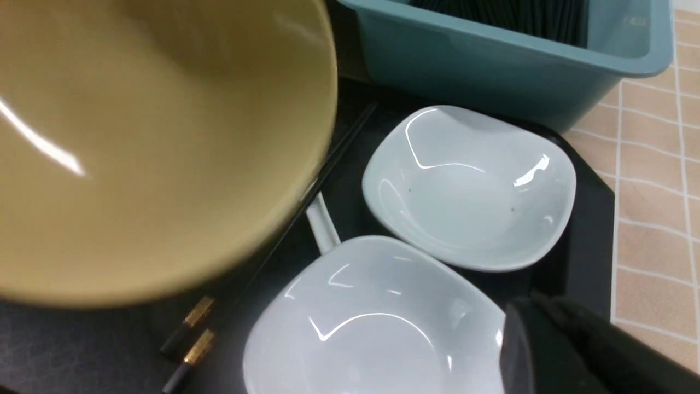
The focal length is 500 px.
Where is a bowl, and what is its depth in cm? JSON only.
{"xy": [470, 179], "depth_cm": 37.3}
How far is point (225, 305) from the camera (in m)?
0.306
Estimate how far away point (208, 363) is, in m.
0.284
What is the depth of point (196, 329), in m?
0.296
